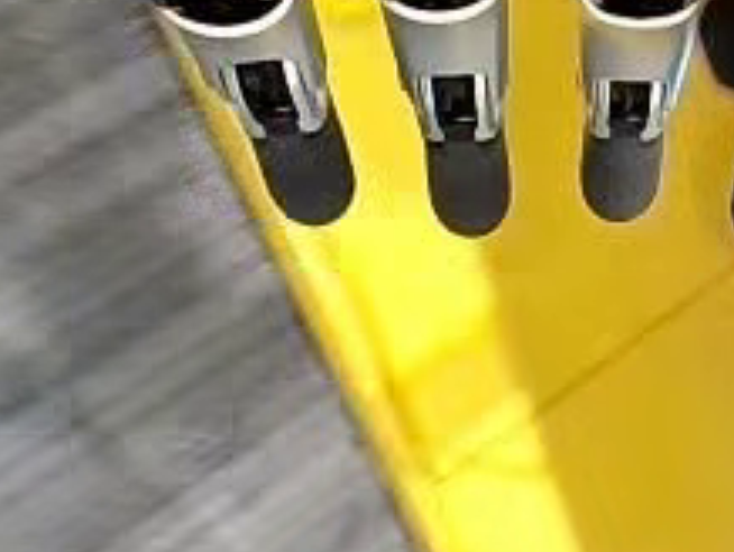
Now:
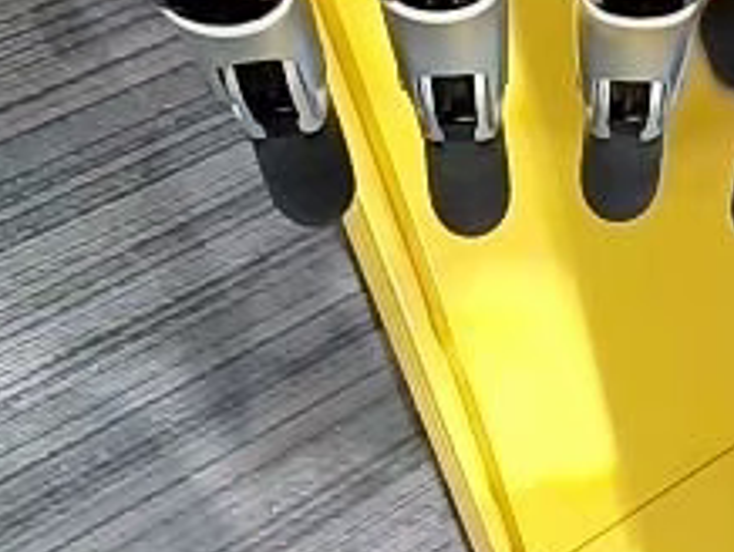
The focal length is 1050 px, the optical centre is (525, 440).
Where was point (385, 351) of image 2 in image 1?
[276, 274]
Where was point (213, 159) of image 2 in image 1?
[89, 89]
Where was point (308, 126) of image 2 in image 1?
on the gripper
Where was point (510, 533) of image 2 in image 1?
[413, 441]
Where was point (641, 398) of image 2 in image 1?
[533, 304]
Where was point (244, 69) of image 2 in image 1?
on the gripper
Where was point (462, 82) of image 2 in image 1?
on the gripper
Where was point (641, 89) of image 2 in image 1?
on the gripper
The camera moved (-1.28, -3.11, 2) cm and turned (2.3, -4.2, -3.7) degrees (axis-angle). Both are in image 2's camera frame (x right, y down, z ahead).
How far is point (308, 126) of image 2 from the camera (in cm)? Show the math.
Same point in image 1: it moves with the camera, so can't triangulate
Depth by eye ≈ 16.1 cm
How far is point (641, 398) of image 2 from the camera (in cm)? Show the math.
Same point in image 1: (533, 304)
Lens distortion: small
Without the rotation = (533, 304) rotated by (-2.3, 4.2, 3.7) degrees = (617, 350)
Parallax in y = 350 − 398 = -48 px
Pixels from centre = 350 − 440 = -90 px
Depth = (focal length × move down − pixels from centre × move ahead) ÷ parallax = (1050 × (-3.11) − (-90) × 2) ÷ (-48) = (-3265.5 − (-180)) ÷ (-48) = -3085.5 ÷ (-48) = 64.3 cm
